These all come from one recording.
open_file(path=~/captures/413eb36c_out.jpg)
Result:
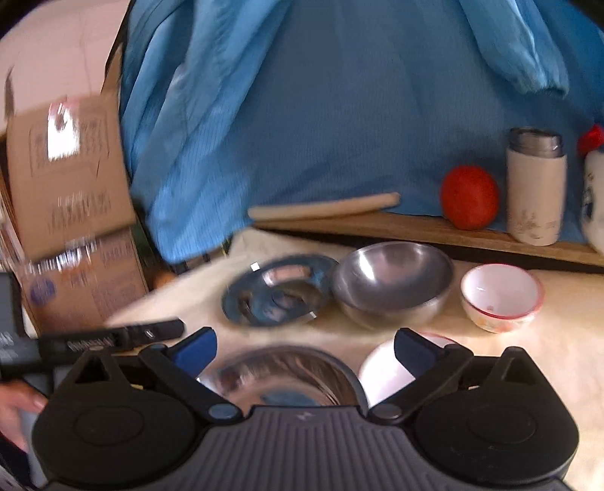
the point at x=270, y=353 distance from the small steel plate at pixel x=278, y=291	156mm
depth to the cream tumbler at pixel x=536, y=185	180mm
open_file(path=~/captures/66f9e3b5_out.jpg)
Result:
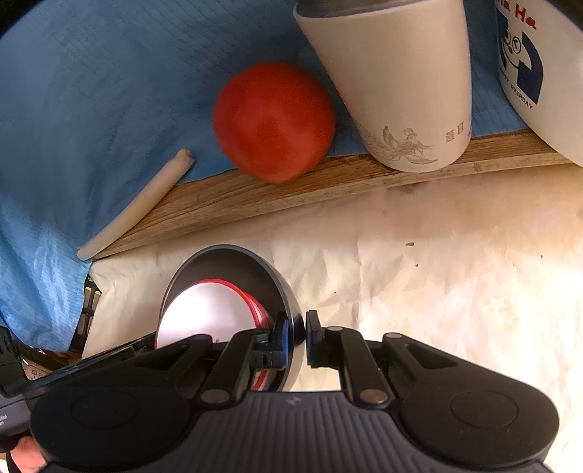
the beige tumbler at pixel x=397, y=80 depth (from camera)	76mm
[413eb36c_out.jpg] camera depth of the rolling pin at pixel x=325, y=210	380mm
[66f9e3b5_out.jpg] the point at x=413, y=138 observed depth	102mm
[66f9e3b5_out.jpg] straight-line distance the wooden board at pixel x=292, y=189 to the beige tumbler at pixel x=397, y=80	97mm
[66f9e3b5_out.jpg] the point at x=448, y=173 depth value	125mm
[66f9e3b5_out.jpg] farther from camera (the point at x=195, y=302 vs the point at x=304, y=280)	the point at x=304, y=280
